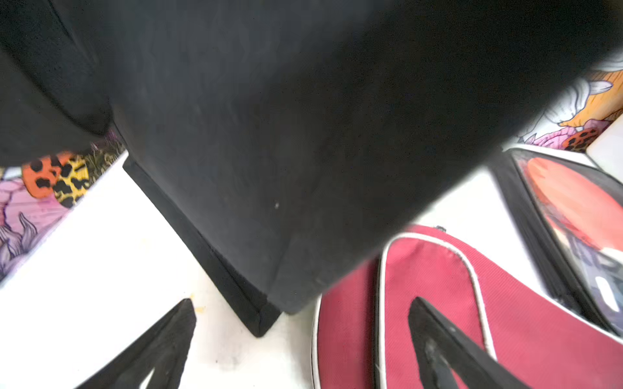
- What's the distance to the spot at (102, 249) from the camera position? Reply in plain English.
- The camera is separated from the spot at (102, 249) by 20.3 centimeters.
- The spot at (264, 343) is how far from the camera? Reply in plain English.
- Measured from the camera, the spot at (264, 343) is 17.1 centimeters away.
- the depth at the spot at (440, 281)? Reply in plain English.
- Along the camera's viewing axis, the spot at (440, 281) is 17.9 centimeters out.
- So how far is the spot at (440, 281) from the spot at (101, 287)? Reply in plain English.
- From the spot at (440, 281) to the spot at (101, 287) it is 28.2 centimeters.
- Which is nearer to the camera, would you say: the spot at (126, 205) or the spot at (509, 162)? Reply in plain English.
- Checking the spot at (126, 205) against the spot at (509, 162), the one with less depth is the spot at (126, 205).
